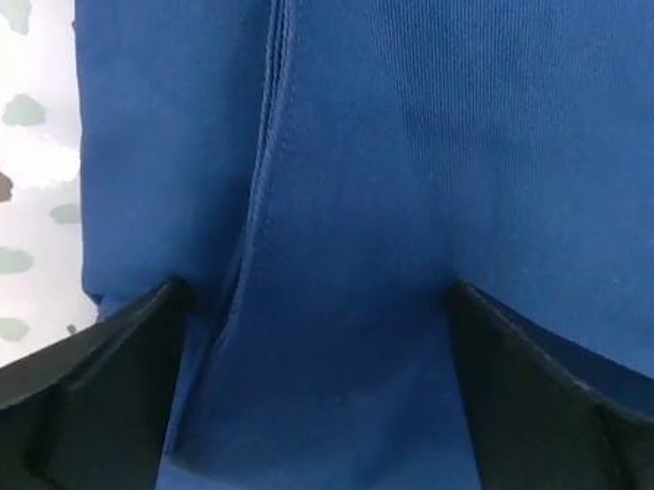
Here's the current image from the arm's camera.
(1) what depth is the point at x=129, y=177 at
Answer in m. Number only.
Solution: 0.147
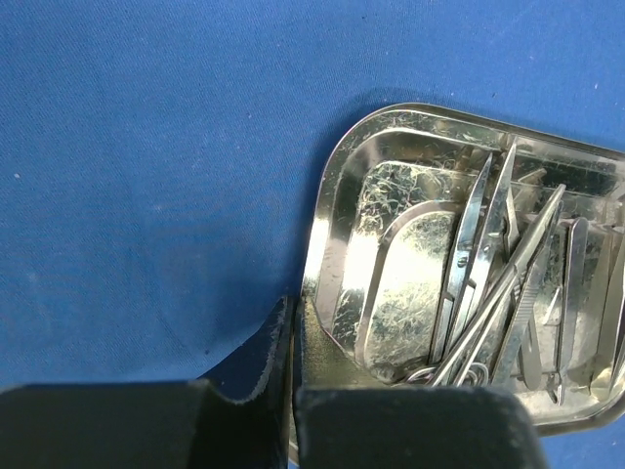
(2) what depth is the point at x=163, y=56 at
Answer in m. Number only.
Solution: 0.116
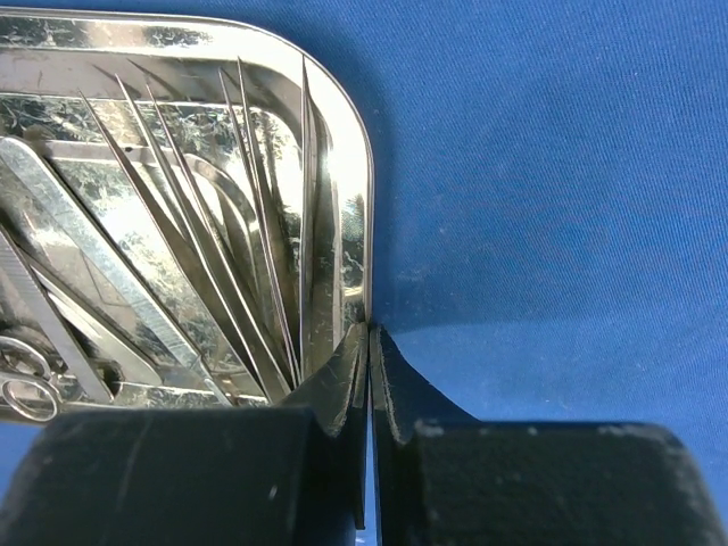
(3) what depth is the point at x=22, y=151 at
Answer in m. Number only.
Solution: 0.124
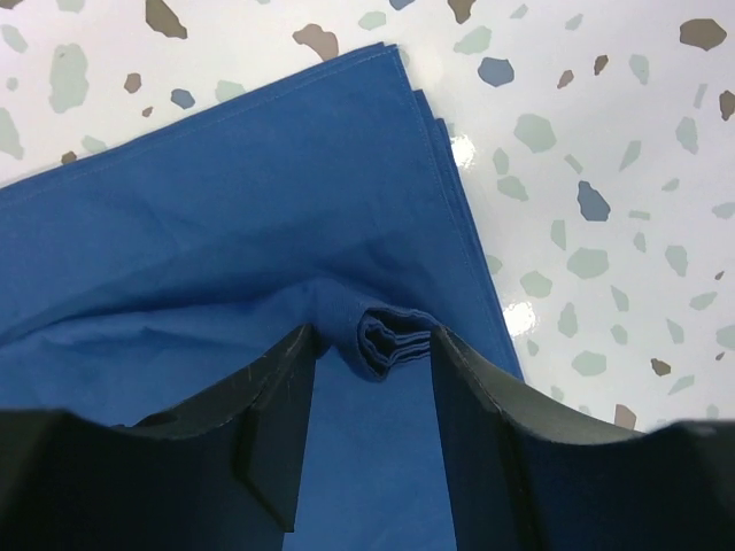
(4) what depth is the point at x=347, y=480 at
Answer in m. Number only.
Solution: 0.215
